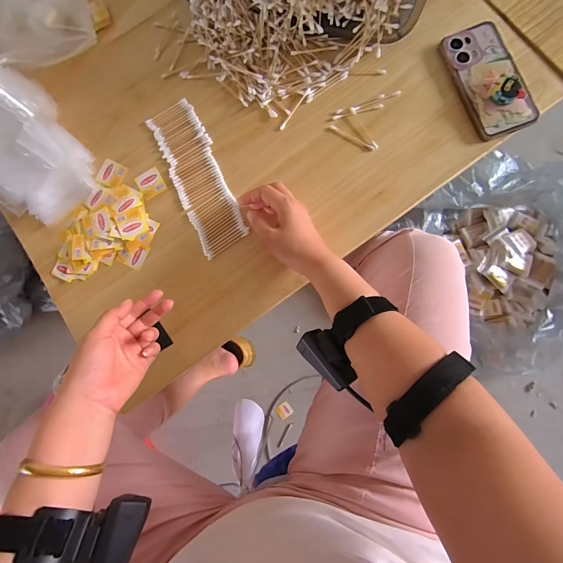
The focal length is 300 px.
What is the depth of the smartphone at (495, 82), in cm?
41.7
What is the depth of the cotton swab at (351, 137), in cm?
43.3
